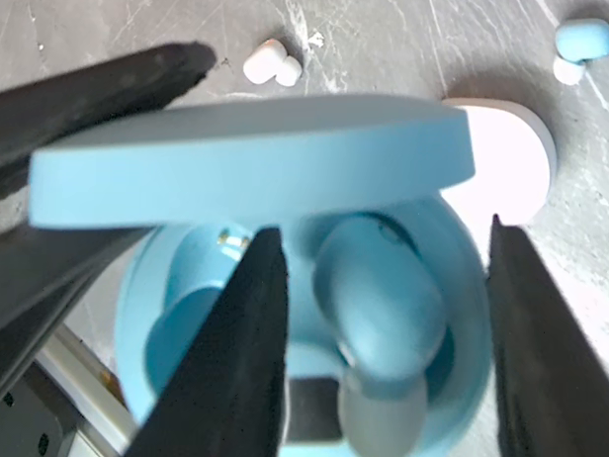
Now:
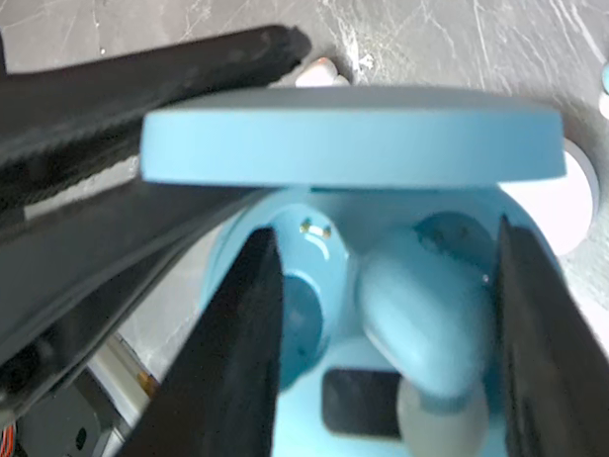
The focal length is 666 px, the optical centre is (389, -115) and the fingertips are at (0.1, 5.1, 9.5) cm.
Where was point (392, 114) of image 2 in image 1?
[297, 136]
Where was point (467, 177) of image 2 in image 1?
[381, 194]
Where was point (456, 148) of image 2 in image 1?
[366, 165]
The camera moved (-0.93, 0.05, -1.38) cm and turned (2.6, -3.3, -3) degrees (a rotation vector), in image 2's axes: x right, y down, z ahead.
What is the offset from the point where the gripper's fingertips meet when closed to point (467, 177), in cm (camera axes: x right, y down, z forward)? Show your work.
Same point in image 1: (381, 194)
Lens distortion: small
With the camera's turn undone = (381, 194) rotated by (-2.6, 3.3, 3) degrees = (402, 232)
Shift in x = 402 - 467 = -65 px
Pixels from centre = 402 - 389 = 13 px
Depth = (focal length * move right - pixels from centre * move ahead) / shift = (666 * (-0.93) - 13 * (-1.38)) / (-65) = (-619.38 - (-17.94)) / (-65) = -601.44 / (-65) = 9.3 cm
Right of the camera ~ 1.1 cm
Down from the camera ~ 3.8 cm
From the fingertips = (right, down, depth) - fingertips = (1.1, 3.8, 9.3) - (0.1, 5.1, 9.5) = (1.0, -1.3, -0.2) cm
Between the fingers? maybe
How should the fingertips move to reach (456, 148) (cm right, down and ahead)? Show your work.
Same point in image 1: (366, 165)
Lens distortion: small
With the camera's turn undone = (366, 165) rotated by (-2.6, 3.3, 3) degrees = (389, 200)
Shift in x = 389 - 456 = -67 px
Pixels from centre = 389 - 389 = 0 px
Depth = (focal length * move right - pixels from centre * move ahead) / shift = (666 * (-0.93) - 0 * (-1.38)) / (-67) = (-619.38 - 0) / (-67) = -619.38 / (-67) = 9.2 cm
Right of the camera ~ 0.9 cm
Down from the camera ~ 3.4 cm
From the fingertips = (right, down, depth) - fingertips = (0.9, 3.4, 9.2) - (0.1, 5.1, 9.5) = (0.8, -1.7, -0.3) cm
Between the fingers? maybe
